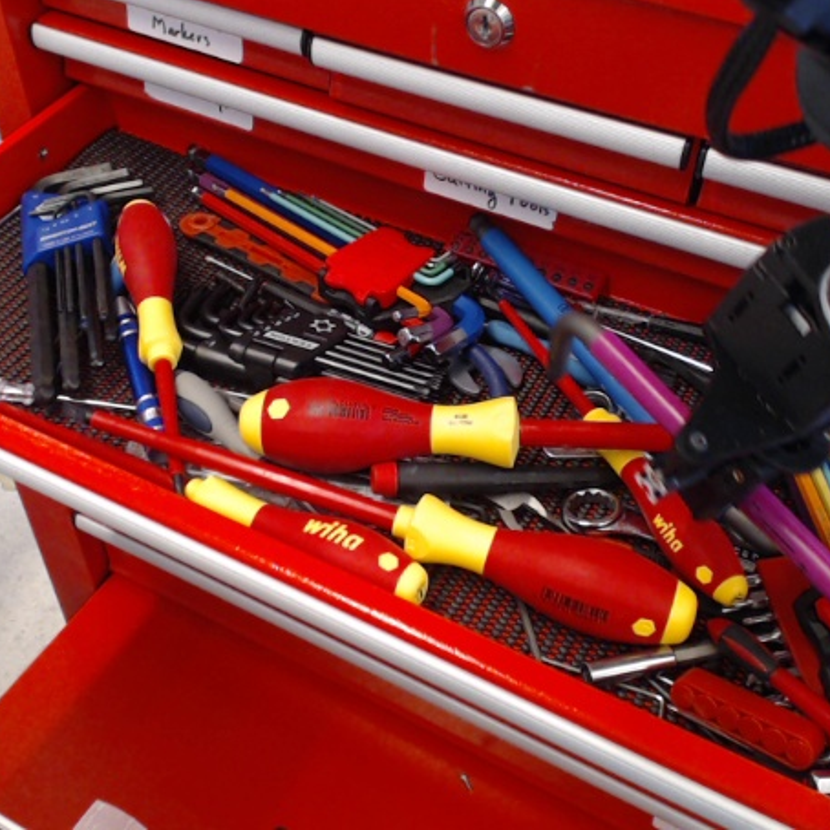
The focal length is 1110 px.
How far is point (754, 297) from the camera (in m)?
0.322
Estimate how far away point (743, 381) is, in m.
0.335
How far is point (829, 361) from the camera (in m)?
0.306
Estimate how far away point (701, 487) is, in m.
0.373
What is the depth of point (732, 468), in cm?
34.3
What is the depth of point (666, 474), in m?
0.330
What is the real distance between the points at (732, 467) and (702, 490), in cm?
3.2
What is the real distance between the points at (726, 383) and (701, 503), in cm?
6.0
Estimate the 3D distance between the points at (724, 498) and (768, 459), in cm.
1.9
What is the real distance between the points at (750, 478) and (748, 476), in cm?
0.1
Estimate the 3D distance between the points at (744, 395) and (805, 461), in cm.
4.7
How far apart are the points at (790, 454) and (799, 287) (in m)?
0.079
